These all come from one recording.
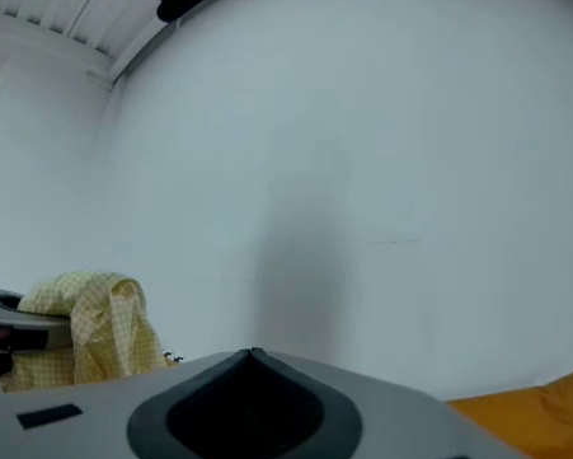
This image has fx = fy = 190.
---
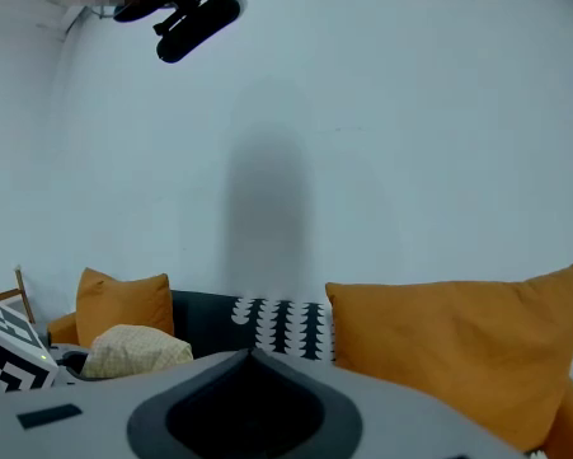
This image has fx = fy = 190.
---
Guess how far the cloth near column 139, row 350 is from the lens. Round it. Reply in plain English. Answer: Roughly 16 cm.
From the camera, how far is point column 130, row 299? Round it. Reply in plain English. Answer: I'd estimate 32 cm.
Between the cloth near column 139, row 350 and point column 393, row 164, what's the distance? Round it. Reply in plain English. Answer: I get 51 cm.
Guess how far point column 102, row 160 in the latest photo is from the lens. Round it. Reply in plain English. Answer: It's about 55 cm away.
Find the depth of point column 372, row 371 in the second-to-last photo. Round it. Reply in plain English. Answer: 34 cm from the camera.
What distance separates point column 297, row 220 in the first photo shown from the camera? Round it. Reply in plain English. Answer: Depth: 46 cm.
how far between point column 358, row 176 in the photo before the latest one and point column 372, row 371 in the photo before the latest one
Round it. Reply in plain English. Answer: approx 43 cm
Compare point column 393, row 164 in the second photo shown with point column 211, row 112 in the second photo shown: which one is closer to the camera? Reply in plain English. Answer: Going with point column 393, row 164 in the second photo shown.
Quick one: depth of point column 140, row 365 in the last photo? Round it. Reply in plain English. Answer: 15 cm or so.
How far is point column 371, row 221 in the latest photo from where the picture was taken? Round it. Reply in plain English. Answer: Estimated at 37 cm.
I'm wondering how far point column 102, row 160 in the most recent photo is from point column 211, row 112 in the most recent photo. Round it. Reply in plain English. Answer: My estimate is 55 cm.
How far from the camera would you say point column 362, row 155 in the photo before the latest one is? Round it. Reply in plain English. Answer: Estimated at 43 cm.
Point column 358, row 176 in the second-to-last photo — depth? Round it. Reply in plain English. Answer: The depth is 43 cm.
